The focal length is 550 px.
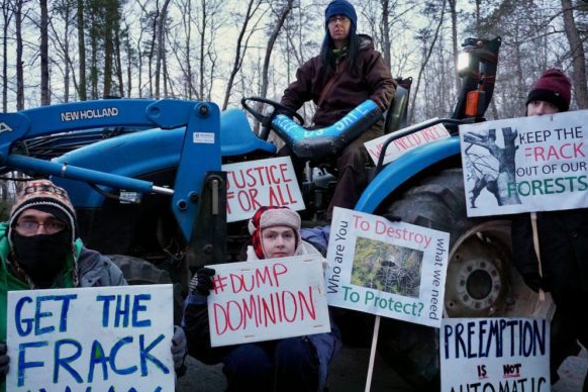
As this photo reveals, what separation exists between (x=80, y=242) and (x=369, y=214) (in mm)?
1406

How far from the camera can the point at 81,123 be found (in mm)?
3156

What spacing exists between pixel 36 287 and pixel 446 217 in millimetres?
2010

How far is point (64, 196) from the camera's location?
2259mm

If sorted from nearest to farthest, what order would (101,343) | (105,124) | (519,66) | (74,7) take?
1. (101,343)
2. (105,124)
3. (74,7)
4. (519,66)

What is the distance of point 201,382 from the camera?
3.39 m

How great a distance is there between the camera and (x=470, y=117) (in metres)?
3.67

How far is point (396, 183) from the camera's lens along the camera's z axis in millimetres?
3064

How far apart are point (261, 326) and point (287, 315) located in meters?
0.13

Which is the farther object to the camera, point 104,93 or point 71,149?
point 104,93

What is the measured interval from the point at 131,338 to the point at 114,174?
4.37 feet

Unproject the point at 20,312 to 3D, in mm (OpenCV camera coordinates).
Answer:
(-1020, 436, 2047)

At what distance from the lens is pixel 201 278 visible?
2.46 metres

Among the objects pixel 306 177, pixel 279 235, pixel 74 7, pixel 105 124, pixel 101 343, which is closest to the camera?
pixel 101 343

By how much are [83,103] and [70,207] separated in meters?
1.13

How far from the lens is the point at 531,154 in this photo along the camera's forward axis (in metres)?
2.90

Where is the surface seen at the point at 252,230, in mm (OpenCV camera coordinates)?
(-210, 175, 2738)

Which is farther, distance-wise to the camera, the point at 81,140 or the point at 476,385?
the point at 81,140

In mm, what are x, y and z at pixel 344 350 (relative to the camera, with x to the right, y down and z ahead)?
(374, 1152, 4083)

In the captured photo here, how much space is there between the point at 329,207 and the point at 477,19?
19832 millimetres

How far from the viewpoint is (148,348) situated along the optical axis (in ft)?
7.10

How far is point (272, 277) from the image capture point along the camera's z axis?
2.54 metres

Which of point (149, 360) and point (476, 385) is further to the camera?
point (476, 385)
